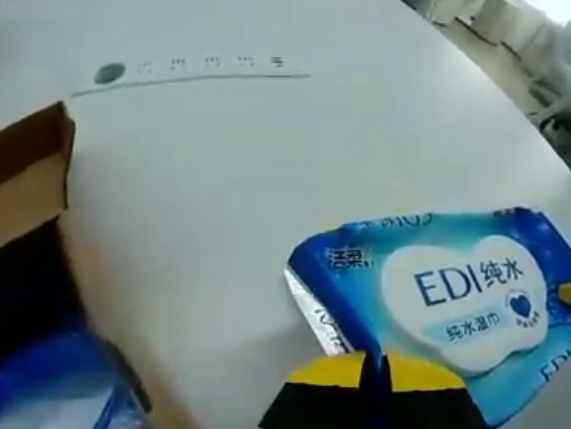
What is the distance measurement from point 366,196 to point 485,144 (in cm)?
23.9

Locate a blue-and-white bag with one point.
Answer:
[62,426]

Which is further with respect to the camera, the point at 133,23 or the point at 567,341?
the point at 133,23

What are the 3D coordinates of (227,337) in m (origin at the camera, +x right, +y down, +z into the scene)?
(-0.040, 0.076, 0.195)

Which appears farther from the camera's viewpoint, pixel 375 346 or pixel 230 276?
pixel 230 276

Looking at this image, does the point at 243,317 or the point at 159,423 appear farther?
the point at 243,317

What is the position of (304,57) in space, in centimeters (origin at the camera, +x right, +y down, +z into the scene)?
(1.7, -21.0, 40.6)

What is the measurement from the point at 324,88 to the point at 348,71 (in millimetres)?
67

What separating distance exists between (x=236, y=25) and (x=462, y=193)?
0.40 meters

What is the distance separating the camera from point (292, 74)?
0.38m

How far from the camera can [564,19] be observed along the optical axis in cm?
219.7

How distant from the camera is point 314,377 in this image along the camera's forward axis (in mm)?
94

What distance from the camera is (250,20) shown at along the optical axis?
448 millimetres

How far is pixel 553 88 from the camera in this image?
4.544ft

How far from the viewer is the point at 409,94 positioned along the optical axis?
410mm

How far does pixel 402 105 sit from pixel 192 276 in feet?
1.08

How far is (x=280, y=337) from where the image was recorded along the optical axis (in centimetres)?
20.1

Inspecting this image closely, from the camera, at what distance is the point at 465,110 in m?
0.42
